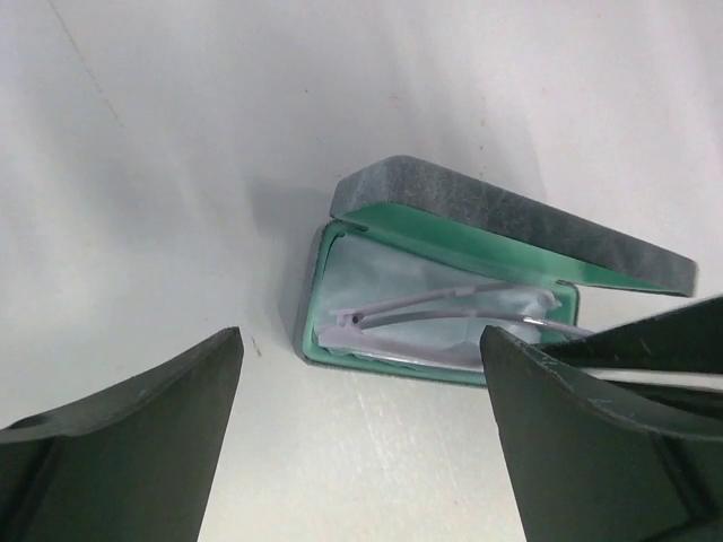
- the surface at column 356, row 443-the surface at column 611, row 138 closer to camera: surface at column 356, row 443
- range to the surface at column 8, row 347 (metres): 0.168
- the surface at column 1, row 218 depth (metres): 0.168
